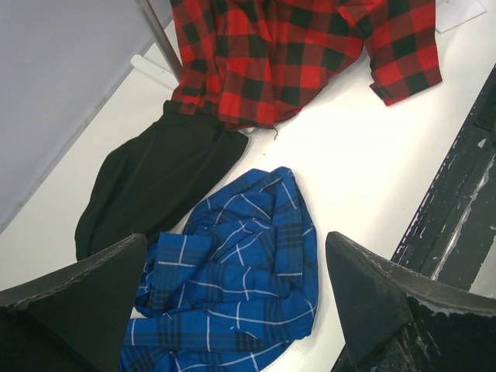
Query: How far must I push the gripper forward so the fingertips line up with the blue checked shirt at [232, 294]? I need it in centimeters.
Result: Approx. 11.7 cm.
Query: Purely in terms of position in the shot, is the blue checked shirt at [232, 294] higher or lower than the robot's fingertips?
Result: The blue checked shirt at [232, 294] is lower in the shot.
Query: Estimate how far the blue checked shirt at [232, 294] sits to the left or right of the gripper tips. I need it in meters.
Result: Estimate: 0.021 m to the left.
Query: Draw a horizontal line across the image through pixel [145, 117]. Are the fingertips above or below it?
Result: In the image, the fingertips are below pixel [145, 117].
